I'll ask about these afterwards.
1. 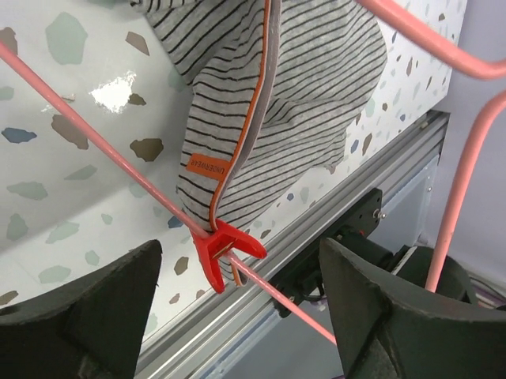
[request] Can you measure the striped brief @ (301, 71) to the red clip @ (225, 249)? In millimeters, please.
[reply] Somewhere around 134 millimetres.
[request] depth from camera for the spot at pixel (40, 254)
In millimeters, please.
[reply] 164 millimetres from the camera.
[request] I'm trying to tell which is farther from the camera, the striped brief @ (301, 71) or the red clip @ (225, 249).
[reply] Looks like the striped brief.
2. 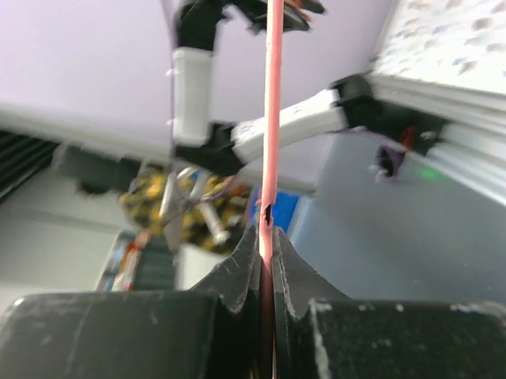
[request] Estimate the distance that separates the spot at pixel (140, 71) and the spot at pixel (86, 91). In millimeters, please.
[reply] Roughly 125 millimetres in a straight line.
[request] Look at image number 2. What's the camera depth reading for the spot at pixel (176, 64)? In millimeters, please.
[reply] That's 508 millimetres.
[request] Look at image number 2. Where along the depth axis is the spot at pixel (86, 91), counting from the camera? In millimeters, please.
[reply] The camera is 771 millimetres from the spot at pixel (86, 91).
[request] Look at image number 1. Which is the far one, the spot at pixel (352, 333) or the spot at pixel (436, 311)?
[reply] It's the spot at pixel (352, 333).
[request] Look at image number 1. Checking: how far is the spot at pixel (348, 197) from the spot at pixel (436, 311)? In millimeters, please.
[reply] About 320 millimetres apart.
